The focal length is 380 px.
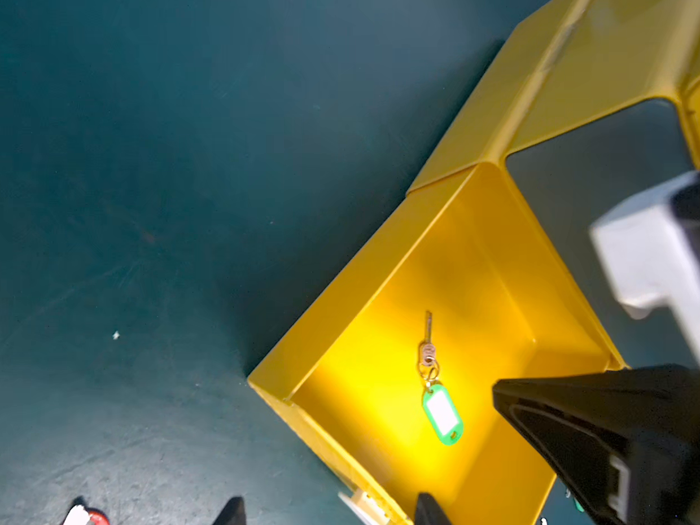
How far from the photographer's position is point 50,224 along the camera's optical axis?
0.158 meters

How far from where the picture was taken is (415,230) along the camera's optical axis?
7.91 inches

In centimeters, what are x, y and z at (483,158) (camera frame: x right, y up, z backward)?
(7.1, 5.2, -21.0)

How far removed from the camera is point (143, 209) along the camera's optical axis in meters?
0.178

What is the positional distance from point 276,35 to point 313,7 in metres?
0.034

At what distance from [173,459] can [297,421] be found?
66 mm

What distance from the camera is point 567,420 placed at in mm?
158

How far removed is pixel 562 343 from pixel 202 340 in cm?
27.3

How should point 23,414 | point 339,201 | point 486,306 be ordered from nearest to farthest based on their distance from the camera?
point 23,414 < point 339,201 < point 486,306

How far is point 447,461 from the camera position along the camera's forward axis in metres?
0.272

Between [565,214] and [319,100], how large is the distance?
15.1cm

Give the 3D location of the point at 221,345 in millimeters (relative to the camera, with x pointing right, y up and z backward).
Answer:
(-67, -41, -194)

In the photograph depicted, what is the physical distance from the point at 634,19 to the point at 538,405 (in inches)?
7.01

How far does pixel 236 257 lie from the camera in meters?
0.201

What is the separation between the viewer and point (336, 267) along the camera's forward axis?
0.768ft

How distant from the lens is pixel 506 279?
1.010ft

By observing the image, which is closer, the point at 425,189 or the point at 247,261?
the point at 247,261

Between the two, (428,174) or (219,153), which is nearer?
(219,153)

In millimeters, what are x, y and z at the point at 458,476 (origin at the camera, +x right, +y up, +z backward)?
(79, -147, -277)

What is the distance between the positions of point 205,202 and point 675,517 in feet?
0.715

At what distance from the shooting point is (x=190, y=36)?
19.5 cm

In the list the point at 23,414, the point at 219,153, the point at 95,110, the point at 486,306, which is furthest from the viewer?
the point at 486,306

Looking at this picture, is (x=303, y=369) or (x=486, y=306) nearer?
(x=303, y=369)
